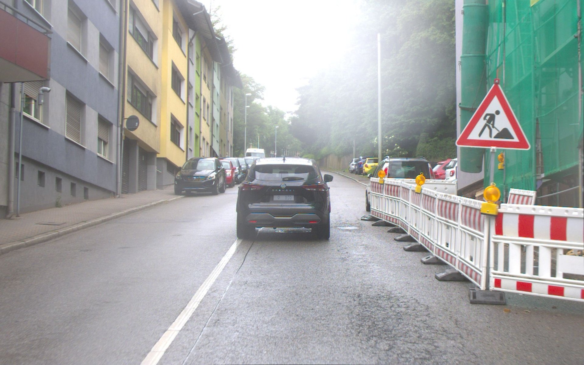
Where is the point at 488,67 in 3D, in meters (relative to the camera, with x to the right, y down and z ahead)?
(4.43, -2.47, 23.28)

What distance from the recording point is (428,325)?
10.2m

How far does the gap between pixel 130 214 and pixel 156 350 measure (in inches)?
813

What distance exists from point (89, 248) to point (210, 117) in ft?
177

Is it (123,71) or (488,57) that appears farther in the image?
(123,71)

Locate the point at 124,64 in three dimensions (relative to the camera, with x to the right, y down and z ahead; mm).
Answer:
(-6190, -4248, 38974)

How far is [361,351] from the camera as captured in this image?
865 centimetres

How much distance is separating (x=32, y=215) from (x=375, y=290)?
15.0 meters

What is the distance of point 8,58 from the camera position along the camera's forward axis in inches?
819

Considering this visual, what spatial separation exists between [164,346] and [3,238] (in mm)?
11411

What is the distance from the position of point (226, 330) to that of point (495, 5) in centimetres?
1539

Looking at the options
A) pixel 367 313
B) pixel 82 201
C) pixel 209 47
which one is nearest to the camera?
pixel 367 313

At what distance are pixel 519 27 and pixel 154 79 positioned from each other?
2701 cm

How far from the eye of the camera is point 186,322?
10054 mm

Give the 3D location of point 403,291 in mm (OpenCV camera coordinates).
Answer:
(1303, 1284, 11945)

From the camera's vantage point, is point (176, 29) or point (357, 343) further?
point (176, 29)

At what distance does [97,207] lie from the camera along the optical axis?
98.7 ft

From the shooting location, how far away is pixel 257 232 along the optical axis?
65.8 feet

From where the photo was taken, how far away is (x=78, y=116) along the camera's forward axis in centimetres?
3182

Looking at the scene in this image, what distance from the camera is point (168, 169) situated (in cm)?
5268

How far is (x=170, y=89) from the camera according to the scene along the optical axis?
5272 centimetres

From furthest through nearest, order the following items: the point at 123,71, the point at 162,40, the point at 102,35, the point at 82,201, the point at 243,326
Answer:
the point at 162,40 → the point at 123,71 → the point at 102,35 → the point at 82,201 → the point at 243,326
